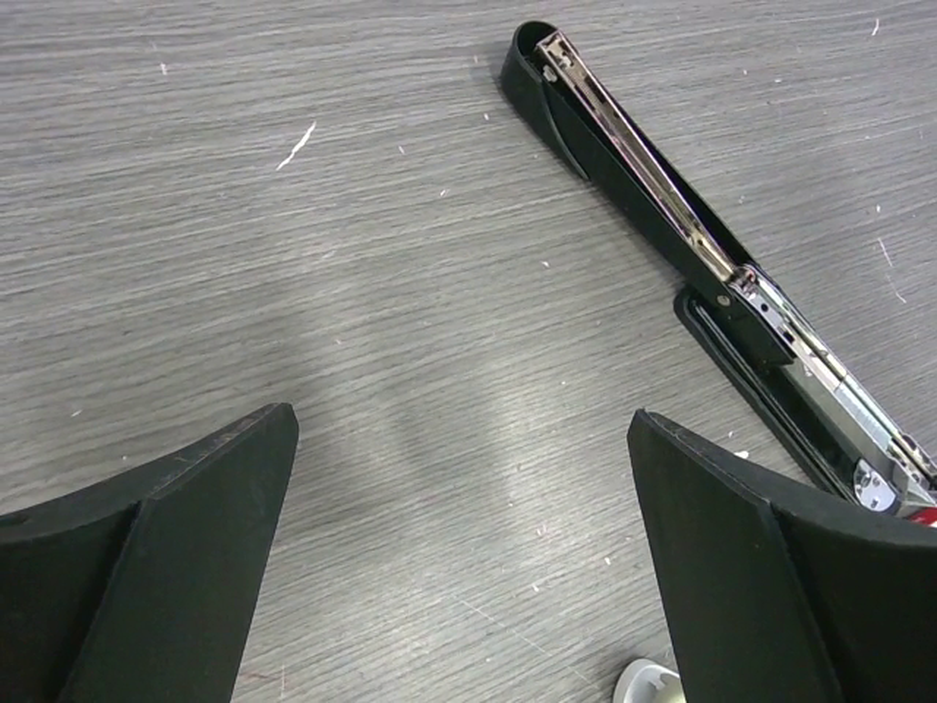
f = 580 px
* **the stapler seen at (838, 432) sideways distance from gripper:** 17.4 cm to the right
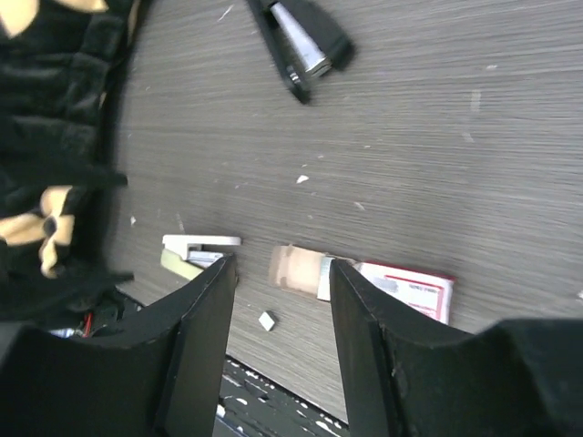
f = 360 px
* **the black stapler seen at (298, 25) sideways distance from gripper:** 1.3 cm to the right
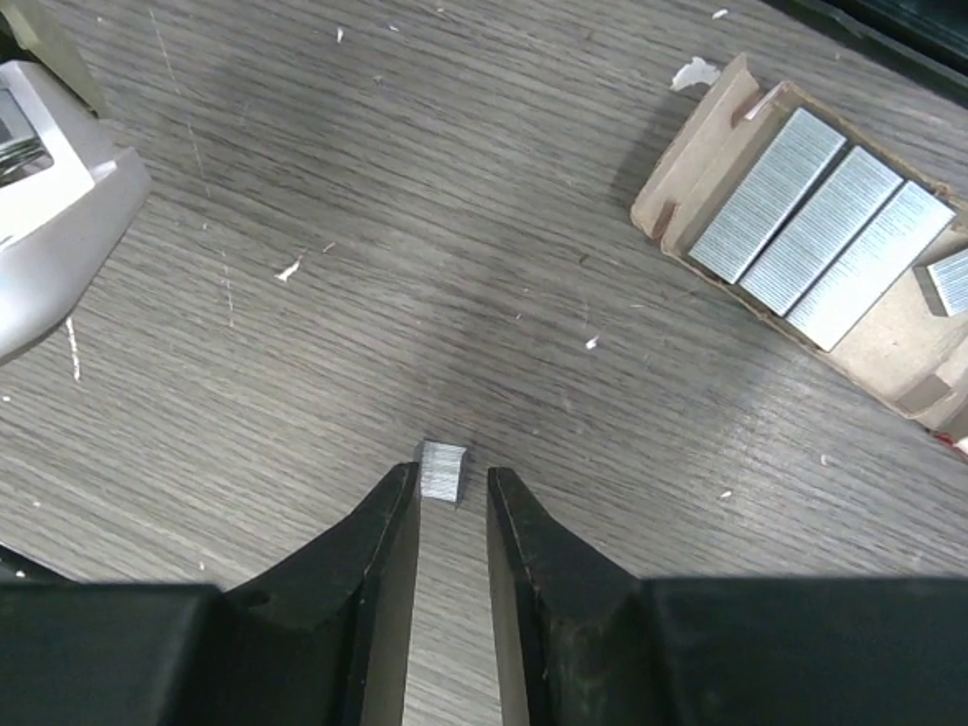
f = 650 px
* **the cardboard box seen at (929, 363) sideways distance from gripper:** 10.6 cm to the right
